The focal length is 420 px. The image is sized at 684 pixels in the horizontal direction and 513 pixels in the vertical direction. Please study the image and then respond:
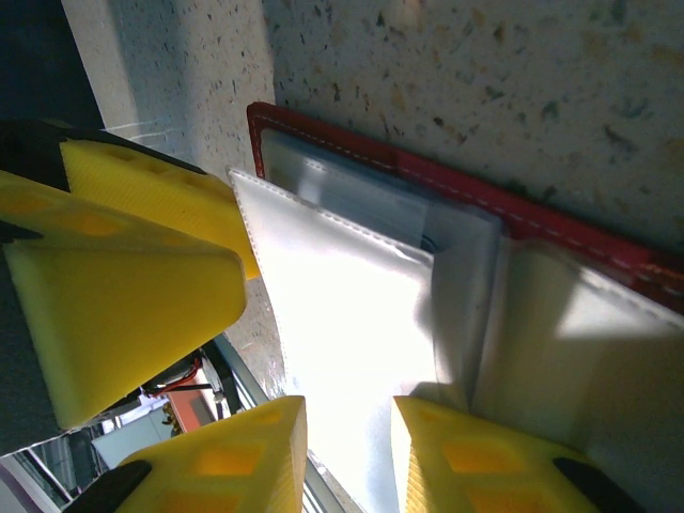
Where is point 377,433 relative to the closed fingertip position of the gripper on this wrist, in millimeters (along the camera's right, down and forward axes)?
(8, 12, 20)

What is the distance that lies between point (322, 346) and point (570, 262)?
7.4 cm

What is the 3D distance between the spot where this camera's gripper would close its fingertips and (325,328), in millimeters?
23

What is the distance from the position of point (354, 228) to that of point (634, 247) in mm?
45

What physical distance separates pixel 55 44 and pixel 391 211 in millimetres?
606

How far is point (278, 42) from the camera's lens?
0.331ft

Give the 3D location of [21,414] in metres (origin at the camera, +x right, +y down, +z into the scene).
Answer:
(-0.055, 0.026, 0.071)

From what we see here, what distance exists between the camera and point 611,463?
61 millimetres

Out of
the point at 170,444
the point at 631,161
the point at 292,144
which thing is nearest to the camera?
the point at 631,161

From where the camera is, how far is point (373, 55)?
0.075m

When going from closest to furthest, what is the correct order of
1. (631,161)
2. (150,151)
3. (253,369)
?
(631,161) < (150,151) < (253,369)

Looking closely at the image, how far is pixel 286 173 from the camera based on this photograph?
0.103m

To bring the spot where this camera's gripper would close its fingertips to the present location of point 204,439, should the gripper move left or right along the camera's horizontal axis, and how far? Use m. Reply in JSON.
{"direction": "left", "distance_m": 0.025}

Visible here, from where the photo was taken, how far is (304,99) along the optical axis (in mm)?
100

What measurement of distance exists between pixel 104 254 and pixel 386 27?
6.0cm

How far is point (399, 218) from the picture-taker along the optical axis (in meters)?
0.075

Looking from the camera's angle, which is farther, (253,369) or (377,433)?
(253,369)

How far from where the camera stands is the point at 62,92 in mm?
522

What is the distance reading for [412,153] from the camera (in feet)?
0.246

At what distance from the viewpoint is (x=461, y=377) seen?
76 millimetres

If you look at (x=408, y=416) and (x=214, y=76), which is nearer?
(x=408, y=416)

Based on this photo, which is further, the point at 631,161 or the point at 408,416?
the point at 408,416

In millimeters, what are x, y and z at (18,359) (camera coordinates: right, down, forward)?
(-52, 16, 67)

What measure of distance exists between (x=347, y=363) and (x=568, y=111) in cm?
7.7

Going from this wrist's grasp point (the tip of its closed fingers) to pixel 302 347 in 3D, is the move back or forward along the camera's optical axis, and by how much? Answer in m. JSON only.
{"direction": "forward", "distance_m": 0.032}

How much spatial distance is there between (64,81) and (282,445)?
618 millimetres

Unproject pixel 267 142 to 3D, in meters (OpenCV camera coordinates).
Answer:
(-0.019, -0.030, 0.106)
